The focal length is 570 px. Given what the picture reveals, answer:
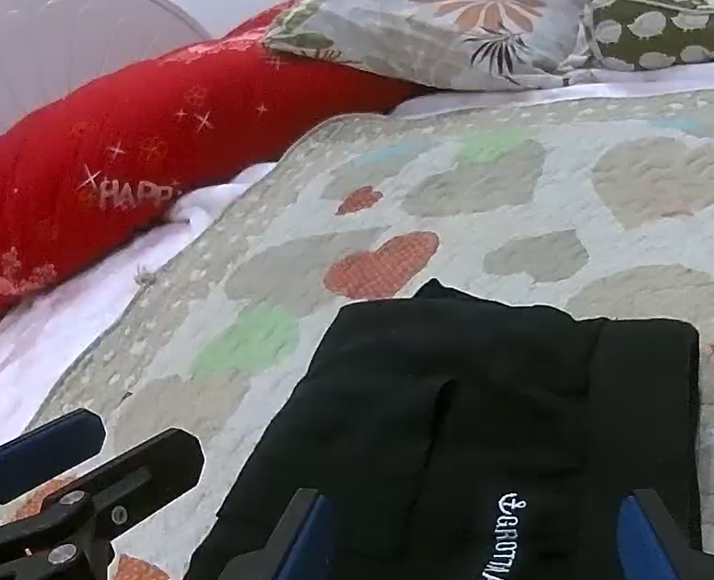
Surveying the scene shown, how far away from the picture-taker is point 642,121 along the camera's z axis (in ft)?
1.505

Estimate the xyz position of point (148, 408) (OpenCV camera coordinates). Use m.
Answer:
(-0.158, 0.083, 0.399)

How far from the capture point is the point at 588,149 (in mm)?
442

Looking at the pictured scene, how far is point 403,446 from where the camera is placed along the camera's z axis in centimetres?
21.7

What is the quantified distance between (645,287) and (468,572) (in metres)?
0.196

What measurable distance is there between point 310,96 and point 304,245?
1.114ft

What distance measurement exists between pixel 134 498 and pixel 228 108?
698mm

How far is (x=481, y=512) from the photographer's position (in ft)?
0.609

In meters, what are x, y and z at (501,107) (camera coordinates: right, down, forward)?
(0.159, -0.215, 0.622)

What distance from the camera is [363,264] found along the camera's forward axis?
439mm

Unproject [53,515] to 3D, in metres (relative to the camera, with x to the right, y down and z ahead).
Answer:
(-0.075, 0.050, 0.115)

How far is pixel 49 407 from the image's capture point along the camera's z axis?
1.497ft

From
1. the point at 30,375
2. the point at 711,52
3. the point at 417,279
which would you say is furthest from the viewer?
the point at 30,375

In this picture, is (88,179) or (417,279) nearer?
(417,279)

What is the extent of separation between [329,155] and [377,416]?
19.40 inches

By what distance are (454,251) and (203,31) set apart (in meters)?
1.796

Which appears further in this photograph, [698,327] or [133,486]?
[698,327]

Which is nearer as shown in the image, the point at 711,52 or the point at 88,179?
the point at 711,52

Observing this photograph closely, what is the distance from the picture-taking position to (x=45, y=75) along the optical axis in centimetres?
140.3

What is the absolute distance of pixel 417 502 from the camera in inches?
7.81

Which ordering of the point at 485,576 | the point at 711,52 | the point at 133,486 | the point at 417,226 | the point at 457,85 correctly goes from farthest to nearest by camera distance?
the point at 457,85
the point at 711,52
the point at 417,226
the point at 485,576
the point at 133,486

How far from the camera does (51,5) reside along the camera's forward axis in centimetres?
137.8
